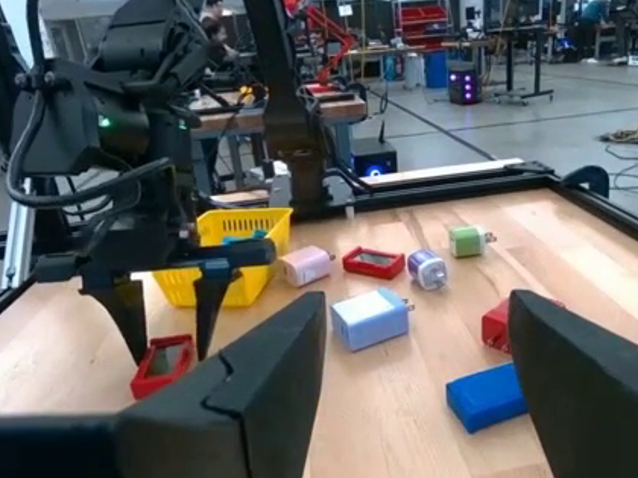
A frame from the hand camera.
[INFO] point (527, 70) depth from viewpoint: 5.73 metres
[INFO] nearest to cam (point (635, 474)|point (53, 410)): point (635, 474)
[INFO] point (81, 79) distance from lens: 0.34 metres
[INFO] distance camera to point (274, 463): 0.07 metres
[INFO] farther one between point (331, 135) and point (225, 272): point (331, 135)
